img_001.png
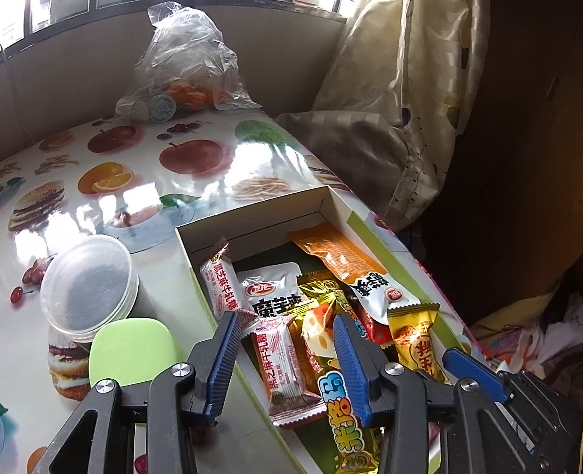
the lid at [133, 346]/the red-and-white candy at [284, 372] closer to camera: The lid.
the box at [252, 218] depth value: 0.220 metres.
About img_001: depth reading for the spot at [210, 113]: 0.393 metres.
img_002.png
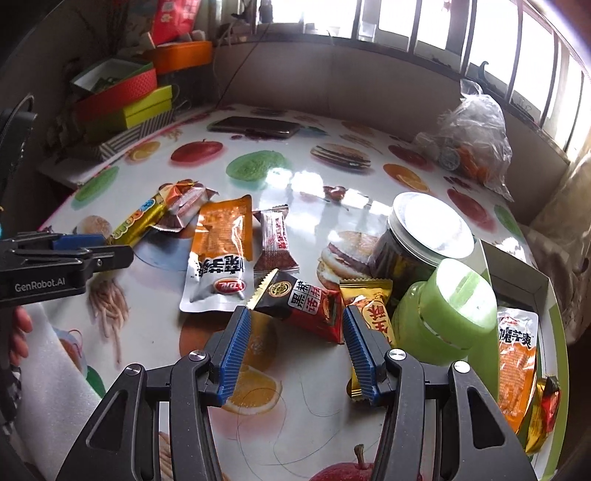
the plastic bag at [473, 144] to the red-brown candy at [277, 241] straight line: 0.421 metres.
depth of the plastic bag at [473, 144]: 0.295 metres.
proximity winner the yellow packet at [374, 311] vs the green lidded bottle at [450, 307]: The green lidded bottle.
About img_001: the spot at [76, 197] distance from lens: 0.227 metres.
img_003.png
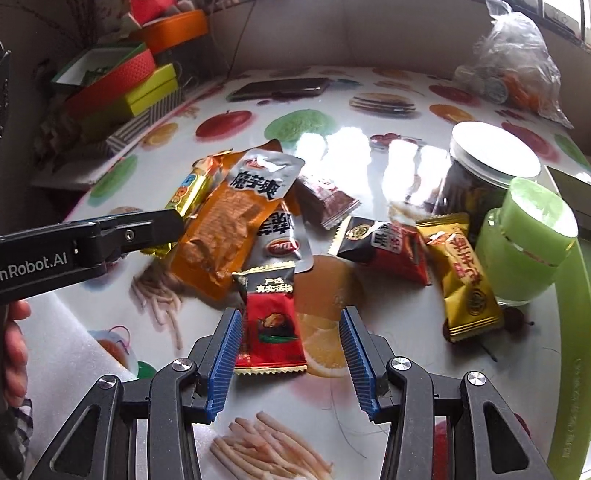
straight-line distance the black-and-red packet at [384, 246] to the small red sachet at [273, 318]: 0.071 metres.
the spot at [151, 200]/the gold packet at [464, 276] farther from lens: The spot at [151, 200].
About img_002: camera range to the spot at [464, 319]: 0.083 metres.
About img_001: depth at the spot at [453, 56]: 0.380 metres.
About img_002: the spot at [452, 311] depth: 0.087 metres.
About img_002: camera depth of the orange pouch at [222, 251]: 0.170 metres.
